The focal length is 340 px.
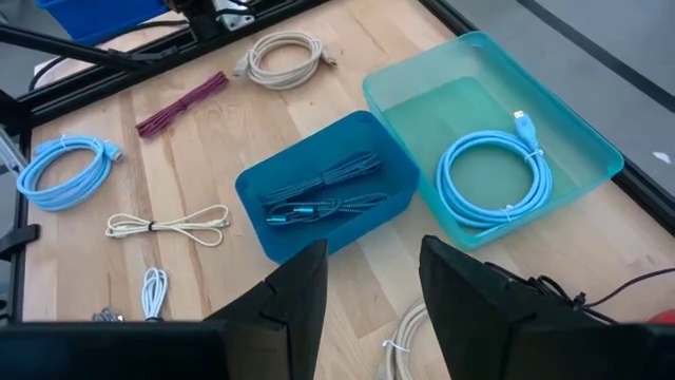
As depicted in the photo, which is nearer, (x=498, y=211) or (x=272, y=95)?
(x=498, y=211)

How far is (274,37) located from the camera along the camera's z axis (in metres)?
0.600

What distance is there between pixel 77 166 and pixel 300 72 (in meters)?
0.384

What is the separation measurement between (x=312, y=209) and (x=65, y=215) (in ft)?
1.229

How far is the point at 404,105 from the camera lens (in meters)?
0.501

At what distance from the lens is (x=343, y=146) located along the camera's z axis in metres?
0.451

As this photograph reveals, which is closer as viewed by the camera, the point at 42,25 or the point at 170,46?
the point at 170,46

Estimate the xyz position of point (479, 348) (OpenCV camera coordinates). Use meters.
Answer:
(0.029, 0.032, 0.069)

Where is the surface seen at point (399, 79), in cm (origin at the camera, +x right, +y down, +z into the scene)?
(9.1, -16.9, 50.9)

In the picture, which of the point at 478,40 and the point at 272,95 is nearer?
the point at 478,40

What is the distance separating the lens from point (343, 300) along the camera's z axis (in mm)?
378

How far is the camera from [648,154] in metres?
1.297

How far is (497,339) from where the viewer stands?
62 mm

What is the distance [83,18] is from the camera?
1800 mm

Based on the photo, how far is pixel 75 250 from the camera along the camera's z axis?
462mm

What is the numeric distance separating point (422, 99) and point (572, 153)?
0.672 ft

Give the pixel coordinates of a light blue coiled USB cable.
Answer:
[494,177]

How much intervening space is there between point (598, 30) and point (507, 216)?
1880mm

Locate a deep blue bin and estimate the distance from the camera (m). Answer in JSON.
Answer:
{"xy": [316, 190], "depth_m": 0.446}
